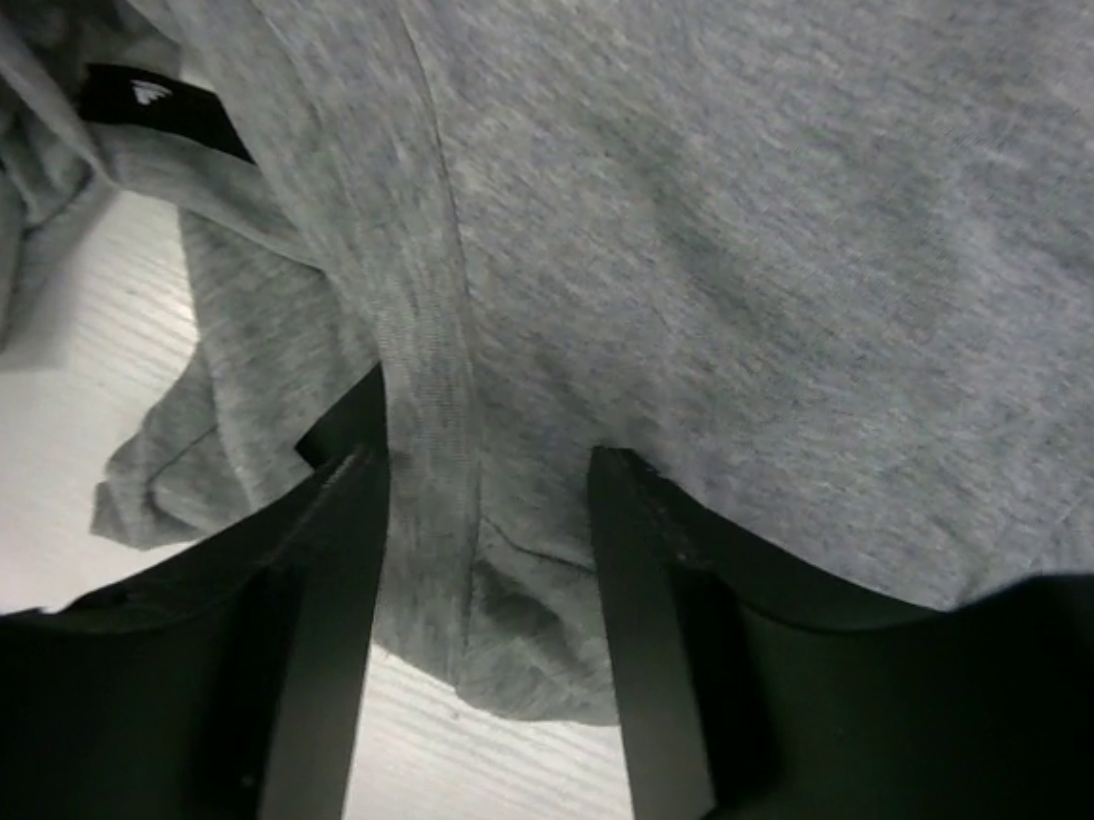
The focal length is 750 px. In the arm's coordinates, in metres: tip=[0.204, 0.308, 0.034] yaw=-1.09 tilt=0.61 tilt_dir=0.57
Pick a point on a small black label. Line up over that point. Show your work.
Small black label: pixel (119, 94)
Where the gripper would land: (487, 461)
Error right in the image ≈ -0.075 m
Error up in the image ≈ 0.073 m
Image right, in the arm's axes = (cos(yaw), sin(yaw)) = (cos(-1.09), sin(-1.09)) = (0.462, -0.887)
Image up, in the arm's axes = (-sin(yaw), cos(yaw)) = (0.887, 0.462)
Move = error right × image right + error up × image up = -0.075 × (0.462, -0.887) + 0.073 × (0.887, 0.462) = (0.030, 0.100) m
Goal = tip + move = (0.204, 0.308) + (0.030, 0.100) = (0.234, 0.408) m
Length of the move = √(0.030² + 0.100²) = 0.104 m
Lined up before moving (within 0.02 m)? 0.104 ≥ 0.02, so no
